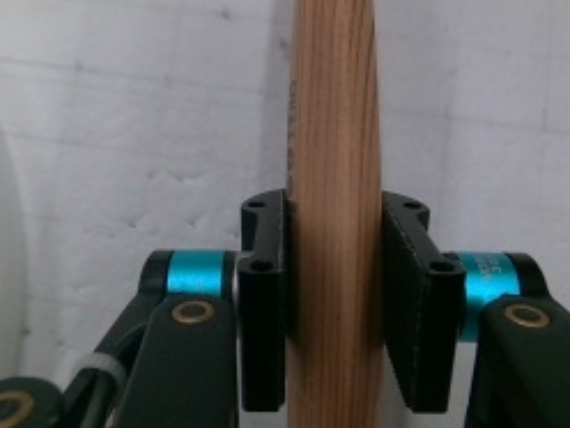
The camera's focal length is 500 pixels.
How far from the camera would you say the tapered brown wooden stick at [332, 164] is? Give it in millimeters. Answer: approx. 82 mm
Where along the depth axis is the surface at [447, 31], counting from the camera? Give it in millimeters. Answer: approx. 127 mm
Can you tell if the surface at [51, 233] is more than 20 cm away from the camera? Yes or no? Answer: no
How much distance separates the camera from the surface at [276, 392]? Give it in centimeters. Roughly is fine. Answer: approx. 7 cm
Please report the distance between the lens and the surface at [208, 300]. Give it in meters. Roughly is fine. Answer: approx. 0.07 m
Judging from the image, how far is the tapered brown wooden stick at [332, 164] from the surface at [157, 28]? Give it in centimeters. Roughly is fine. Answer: approx. 7 cm
